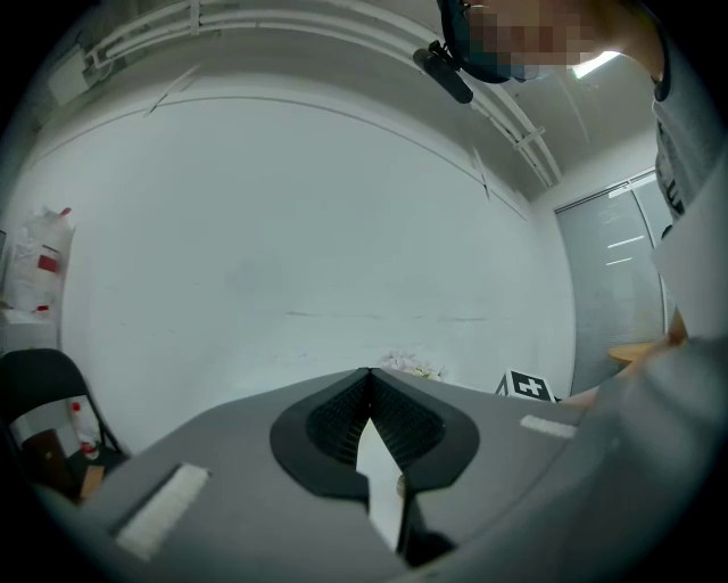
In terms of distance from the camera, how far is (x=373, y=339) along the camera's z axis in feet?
1.942

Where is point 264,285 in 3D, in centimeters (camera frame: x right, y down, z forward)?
(-31.1, -1.2, 48.5)

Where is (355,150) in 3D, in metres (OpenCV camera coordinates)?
(-0.046, -0.647, 0.673)

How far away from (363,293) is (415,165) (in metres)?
0.777

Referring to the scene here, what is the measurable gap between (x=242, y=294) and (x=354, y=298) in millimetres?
358

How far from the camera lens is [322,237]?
0.572 m

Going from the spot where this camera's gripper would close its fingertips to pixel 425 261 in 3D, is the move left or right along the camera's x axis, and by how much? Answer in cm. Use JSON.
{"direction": "right", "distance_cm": 25.9}

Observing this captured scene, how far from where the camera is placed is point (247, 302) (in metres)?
0.459

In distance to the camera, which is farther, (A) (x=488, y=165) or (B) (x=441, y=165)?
(A) (x=488, y=165)

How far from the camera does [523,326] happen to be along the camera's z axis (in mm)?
1032

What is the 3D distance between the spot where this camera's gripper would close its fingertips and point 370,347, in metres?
0.498

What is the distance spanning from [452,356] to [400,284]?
16.78 inches

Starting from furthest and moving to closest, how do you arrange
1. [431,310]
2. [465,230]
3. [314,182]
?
[465,230] → [431,310] → [314,182]

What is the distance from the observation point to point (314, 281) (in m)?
0.545

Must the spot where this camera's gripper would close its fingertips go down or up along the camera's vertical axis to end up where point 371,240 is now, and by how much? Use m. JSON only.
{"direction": "up", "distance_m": 0.239}

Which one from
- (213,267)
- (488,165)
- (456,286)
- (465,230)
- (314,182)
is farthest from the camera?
(488,165)

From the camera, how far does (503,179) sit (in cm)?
136.2

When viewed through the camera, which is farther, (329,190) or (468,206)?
(468,206)

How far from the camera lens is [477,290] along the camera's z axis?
0.840 meters

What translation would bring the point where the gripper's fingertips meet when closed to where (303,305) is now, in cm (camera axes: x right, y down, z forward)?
(-20.4, -0.1, 41.2)

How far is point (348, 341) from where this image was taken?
56.0cm

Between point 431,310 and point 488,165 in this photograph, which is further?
point 488,165

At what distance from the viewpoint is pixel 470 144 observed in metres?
1.186

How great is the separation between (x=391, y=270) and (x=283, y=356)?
48.5 centimetres

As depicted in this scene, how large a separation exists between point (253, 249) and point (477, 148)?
208.2cm

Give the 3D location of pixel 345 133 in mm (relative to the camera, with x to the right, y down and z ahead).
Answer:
(-99, -763, 668)

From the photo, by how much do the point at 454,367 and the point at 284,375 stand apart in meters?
0.717
